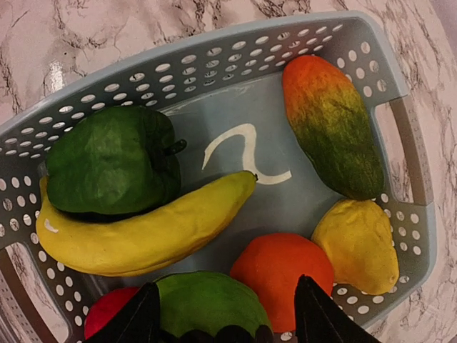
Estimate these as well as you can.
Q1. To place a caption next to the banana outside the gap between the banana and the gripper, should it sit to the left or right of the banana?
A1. left

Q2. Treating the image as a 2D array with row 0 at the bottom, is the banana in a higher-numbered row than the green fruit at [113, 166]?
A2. no

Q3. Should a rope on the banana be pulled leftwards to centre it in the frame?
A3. no

